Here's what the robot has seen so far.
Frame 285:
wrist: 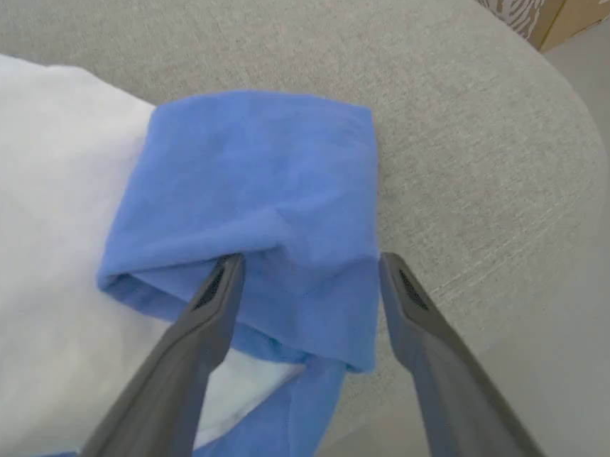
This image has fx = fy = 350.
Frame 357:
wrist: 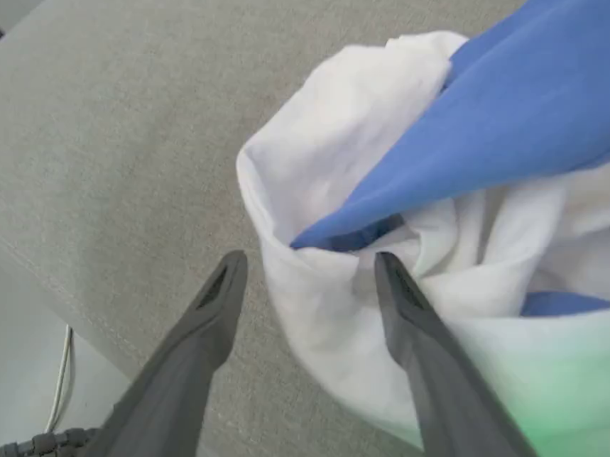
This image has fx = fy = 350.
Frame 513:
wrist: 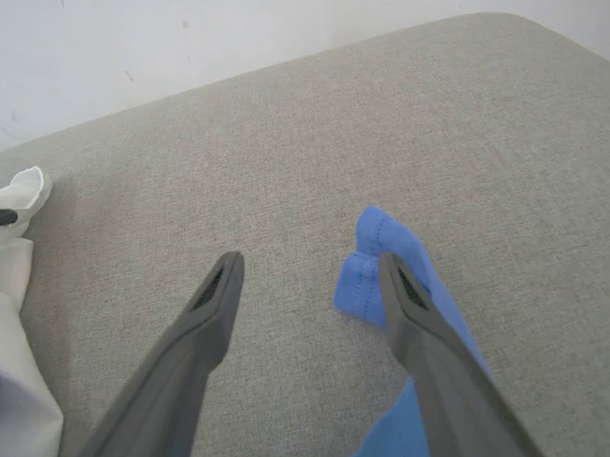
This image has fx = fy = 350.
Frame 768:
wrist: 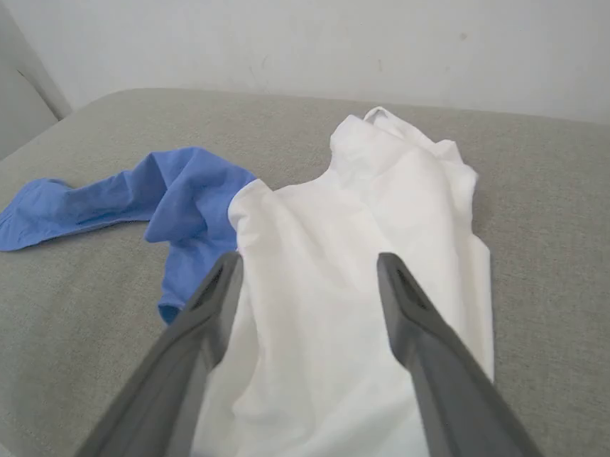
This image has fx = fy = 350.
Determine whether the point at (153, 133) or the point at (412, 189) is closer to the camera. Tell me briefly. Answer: The closer one is the point at (412, 189).
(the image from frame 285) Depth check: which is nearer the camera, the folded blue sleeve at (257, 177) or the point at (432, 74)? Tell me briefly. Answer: It looks like the folded blue sleeve at (257, 177) is nearer.
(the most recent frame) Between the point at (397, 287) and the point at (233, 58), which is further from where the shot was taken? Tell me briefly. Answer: I'd go with the point at (233, 58).
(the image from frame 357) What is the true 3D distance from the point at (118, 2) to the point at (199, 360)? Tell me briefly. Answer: Approximately 32.4cm.
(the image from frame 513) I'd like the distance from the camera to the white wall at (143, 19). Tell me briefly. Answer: It's roughly 51.5cm from the lens.
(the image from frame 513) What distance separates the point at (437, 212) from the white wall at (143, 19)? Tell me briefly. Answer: I get 53.6cm.
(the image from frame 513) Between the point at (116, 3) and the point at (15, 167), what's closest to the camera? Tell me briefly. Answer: the point at (15, 167)
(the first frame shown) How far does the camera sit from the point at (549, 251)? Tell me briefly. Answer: Somewhere near 16.4cm.
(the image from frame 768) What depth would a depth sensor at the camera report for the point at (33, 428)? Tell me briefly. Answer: Estimated at 24.1cm.
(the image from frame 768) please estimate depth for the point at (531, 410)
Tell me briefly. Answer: I'd say 19.0cm.
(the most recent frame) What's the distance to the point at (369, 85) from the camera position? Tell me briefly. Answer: About 60.2cm.
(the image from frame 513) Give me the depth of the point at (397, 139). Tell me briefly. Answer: It's about 27.5cm away.
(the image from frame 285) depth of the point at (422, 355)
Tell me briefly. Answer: 7.7cm or so.
